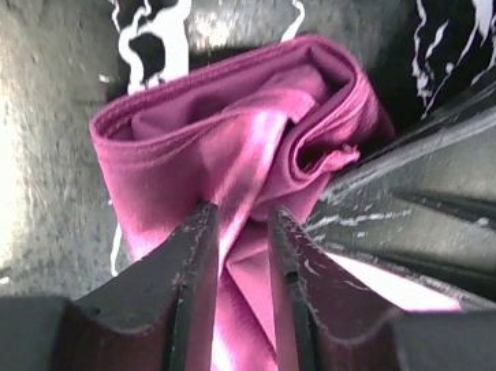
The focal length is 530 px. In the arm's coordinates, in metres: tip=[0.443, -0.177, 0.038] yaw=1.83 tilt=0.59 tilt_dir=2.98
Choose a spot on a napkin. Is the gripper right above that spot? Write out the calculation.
Napkin: at (226, 138)
Where the gripper would land: (244, 214)
Gap right in the picture ≈ -0.006 m
Gap up in the picture ≈ 0.024 m
Picture right, in the arm's axes = (cos(yaw), sin(yaw)) = (cos(1.83), sin(1.83)) = (-0.256, 0.967)
Picture up, in the arm's axes = (-sin(yaw), cos(yaw)) = (-0.967, -0.256)
Move = gap right × picture right + gap up × picture up = -0.006 × (-0.256, 0.967) + 0.024 × (-0.967, -0.256) = (-0.022, -0.012) m
Target = tip + move = (0.443, -0.177) + (-0.022, -0.012) = (0.421, -0.189) m
Length of the move = √((-0.022)² + (-0.012)²) = 0.025 m
Lined up (within 0.02 m)? 0.025 ≥ 0.02, so no
